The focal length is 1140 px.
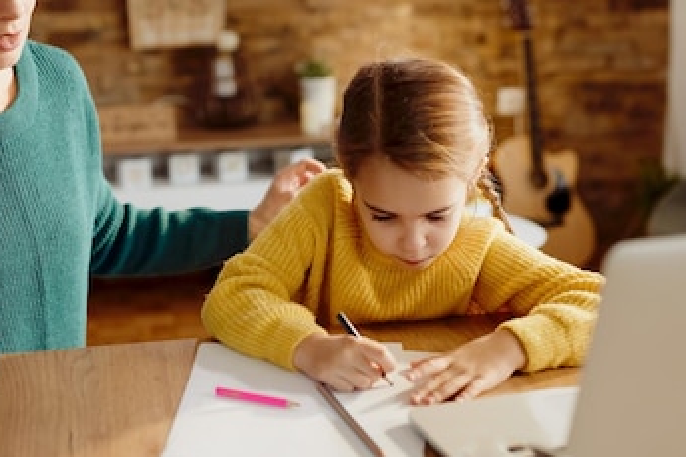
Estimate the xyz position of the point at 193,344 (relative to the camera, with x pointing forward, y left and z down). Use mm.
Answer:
(1275, 166, 129)

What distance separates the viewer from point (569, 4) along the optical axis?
4486mm

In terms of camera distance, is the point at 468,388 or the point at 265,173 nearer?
the point at 468,388

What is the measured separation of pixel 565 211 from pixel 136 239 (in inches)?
108

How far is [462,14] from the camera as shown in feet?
14.4

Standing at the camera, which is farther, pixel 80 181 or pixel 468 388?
pixel 80 181

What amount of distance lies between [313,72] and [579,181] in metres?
1.30

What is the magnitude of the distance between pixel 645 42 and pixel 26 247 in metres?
3.65

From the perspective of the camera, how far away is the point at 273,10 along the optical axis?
13.9 feet

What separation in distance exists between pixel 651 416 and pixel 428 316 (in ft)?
1.92

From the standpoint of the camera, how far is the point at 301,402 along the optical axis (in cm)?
111

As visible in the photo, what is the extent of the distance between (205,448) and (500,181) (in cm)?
328

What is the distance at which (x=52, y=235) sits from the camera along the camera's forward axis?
4.80 feet

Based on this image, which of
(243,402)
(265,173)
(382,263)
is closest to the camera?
(243,402)

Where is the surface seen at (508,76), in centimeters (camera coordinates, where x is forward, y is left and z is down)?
(448, -65, -60)

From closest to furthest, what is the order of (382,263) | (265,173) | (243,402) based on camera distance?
1. (243,402)
2. (382,263)
3. (265,173)

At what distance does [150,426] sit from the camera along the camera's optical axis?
3.49 feet

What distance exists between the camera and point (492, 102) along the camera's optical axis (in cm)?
450

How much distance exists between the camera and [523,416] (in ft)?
3.47

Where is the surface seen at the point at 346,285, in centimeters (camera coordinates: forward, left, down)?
(137, 0, 7)

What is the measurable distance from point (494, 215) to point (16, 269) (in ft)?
2.12

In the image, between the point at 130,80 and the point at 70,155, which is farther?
the point at 130,80

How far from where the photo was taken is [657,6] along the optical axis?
4586 mm
